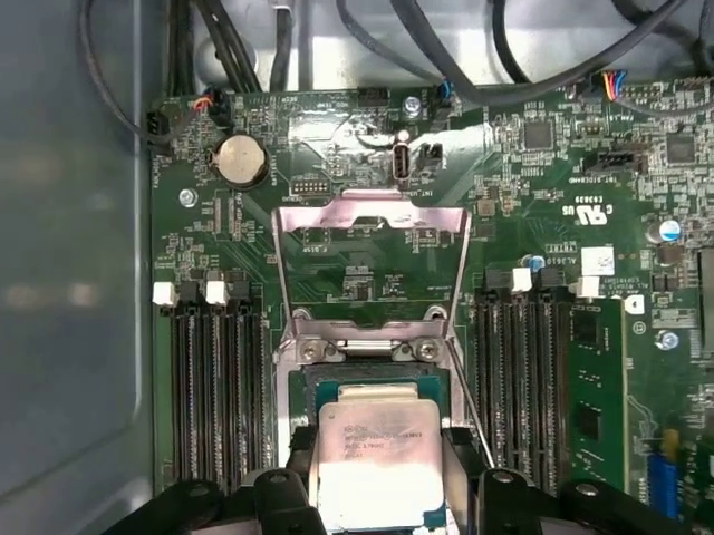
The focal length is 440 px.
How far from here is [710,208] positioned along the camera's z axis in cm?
17.8

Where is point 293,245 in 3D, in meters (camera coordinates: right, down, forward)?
(-0.025, -0.011, 0.183)

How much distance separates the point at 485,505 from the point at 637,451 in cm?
11.8

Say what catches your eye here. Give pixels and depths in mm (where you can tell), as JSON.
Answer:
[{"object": "dull silver hinged cpu cover", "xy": [368, 212]}, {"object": "pale beige-silver square cpu", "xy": [377, 463], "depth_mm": 154}]

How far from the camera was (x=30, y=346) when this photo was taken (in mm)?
121

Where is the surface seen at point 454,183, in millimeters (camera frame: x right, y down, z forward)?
(41, -37, 182)

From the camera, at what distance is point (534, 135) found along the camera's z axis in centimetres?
18.1

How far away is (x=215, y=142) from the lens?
185mm

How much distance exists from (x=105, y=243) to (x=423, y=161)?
0.407 feet

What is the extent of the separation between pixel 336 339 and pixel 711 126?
6.95 inches

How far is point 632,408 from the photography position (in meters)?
0.18

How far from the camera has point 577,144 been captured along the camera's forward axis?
0.18m

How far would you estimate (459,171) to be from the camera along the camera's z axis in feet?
0.60

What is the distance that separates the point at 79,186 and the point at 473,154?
146mm

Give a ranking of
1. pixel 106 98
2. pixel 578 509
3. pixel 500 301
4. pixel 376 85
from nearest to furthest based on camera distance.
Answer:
pixel 578 509, pixel 106 98, pixel 500 301, pixel 376 85

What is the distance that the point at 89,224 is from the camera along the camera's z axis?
0.488 feet

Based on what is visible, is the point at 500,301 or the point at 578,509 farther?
the point at 500,301

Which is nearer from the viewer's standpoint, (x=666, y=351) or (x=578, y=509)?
(x=578, y=509)
